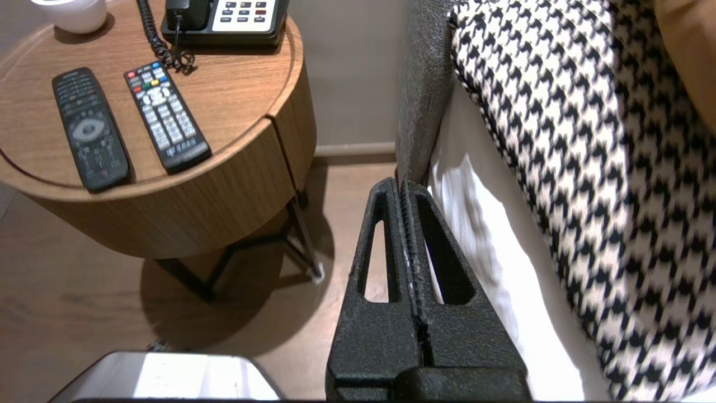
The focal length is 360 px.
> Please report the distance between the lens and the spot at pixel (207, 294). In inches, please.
About 33.8 in.
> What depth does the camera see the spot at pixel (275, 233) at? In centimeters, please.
About 96.4 cm.
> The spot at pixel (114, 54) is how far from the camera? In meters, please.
About 0.508 m.
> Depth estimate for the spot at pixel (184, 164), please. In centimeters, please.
About 38.1 cm.
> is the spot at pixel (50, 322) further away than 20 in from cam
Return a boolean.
True
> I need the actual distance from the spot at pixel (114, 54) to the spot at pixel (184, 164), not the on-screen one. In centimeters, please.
About 26.8 cm.
